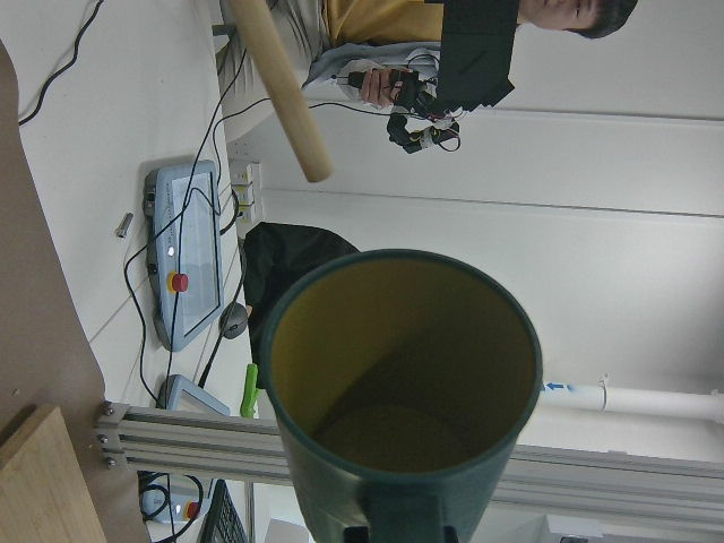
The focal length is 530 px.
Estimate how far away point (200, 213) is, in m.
0.916
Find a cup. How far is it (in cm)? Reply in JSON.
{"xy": [401, 359], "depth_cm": 19.3}
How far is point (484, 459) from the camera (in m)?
0.124
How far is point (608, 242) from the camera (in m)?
2.432
